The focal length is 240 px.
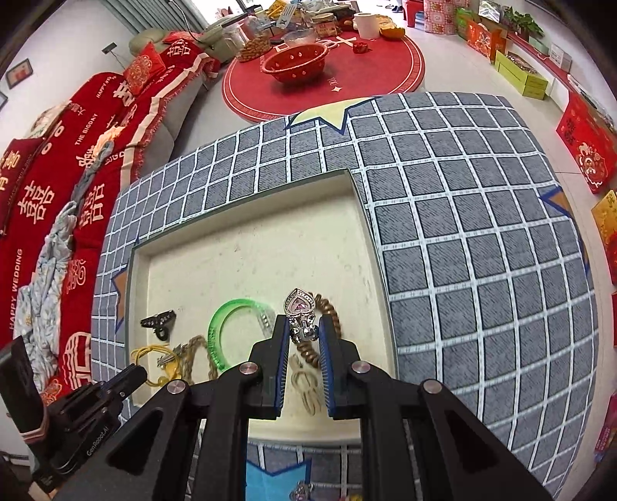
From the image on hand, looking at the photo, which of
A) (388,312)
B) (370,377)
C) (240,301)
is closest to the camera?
(370,377)

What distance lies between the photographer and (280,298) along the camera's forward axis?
20.4 cm

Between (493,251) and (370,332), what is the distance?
0.427 feet

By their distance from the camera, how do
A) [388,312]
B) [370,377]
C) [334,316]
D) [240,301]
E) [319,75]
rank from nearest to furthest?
1. [370,377]
2. [388,312]
3. [334,316]
4. [240,301]
5. [319,75]

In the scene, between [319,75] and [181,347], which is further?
[319,75]

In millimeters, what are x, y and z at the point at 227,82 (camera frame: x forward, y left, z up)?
(639, 269, 652)

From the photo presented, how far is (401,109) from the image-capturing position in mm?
226

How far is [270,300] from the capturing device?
0.206 metres

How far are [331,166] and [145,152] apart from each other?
3.677 feet

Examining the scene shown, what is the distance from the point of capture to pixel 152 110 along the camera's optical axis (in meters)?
0.929

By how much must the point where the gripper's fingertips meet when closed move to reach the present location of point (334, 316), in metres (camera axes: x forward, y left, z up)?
(0.052, -0.024, -0.005)

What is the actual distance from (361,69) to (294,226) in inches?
20.88

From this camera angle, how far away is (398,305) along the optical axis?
0.571ft

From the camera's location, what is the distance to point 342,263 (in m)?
0.197

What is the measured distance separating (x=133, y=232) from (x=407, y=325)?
16.36 inches

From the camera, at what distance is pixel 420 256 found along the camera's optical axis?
0.178m

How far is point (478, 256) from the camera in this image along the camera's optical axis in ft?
0.525

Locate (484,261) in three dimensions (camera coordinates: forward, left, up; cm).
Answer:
(15.7, -15.4, 0.2)

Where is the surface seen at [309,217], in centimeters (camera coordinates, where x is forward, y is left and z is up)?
(21.9, -0.7, 4.3)

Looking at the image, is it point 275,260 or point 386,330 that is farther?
point 275,260

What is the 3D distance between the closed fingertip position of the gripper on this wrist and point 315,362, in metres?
0.059

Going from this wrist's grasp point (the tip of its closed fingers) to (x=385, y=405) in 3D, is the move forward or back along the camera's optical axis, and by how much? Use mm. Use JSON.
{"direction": "back", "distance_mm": 75}

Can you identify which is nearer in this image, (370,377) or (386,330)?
(370,377)

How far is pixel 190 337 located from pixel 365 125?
30.5 centimetres

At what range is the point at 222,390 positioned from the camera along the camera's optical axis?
0.061m

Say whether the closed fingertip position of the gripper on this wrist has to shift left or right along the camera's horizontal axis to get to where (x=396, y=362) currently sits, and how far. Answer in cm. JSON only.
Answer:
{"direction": "right", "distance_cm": 5.9}

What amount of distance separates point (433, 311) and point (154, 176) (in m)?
0.464
